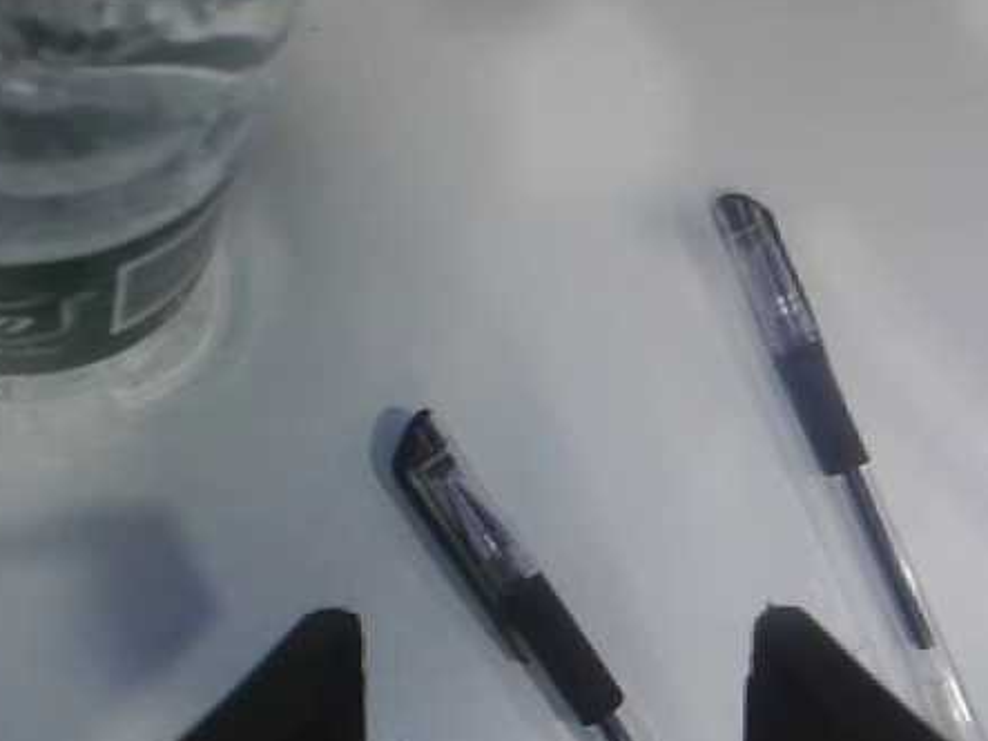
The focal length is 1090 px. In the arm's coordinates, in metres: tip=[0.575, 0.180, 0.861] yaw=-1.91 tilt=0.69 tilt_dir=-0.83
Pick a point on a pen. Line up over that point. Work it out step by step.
Pen: at (529, 614)
Where the gripper would land: (374, 671)
Gap right in the picture ≈ 0.029 m
Gap up in the picture ≈ 0.011 m
Picture right, in the arm's axes = (cos(yaw), sin(yaw)) = (cos(-1.91), sin(-1.91)) = (-0.333, -0.943)
Picture up, in the arm's axes = (-sin(yaw), cos(yaw)) = (0.943, -0.333)
Move = gap right * picture right + gap up * picture up = 0.029 * (-0.333, -0.943) + 0.011 * (0.943, -0.333) = (0.001, -0.031) m
Goal = tip + move = (0.575, 0.180) + (0.001, -0.031) = (0.576, 0.149) m
Distance to move = sqrt(0.001^2 + (-0.031)^2) = 0.031 m
Lined up before moving (within 0.02 m)? 0.031 >= 0.02, so no
